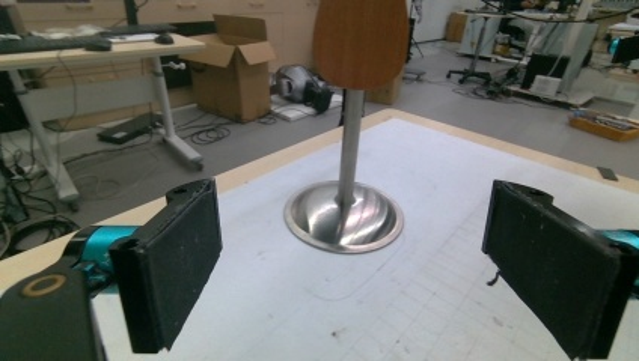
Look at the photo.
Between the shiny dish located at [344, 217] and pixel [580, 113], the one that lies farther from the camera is pixel [580, 113].
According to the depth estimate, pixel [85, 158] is 181 cm from the camera.
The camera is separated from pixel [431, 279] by 33 cm.
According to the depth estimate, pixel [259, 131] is 222 cm from the camera.
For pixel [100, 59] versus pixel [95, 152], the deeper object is pixel [95, 152].
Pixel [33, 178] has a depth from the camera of 158 cm.
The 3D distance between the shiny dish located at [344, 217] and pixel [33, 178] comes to 185 cm.
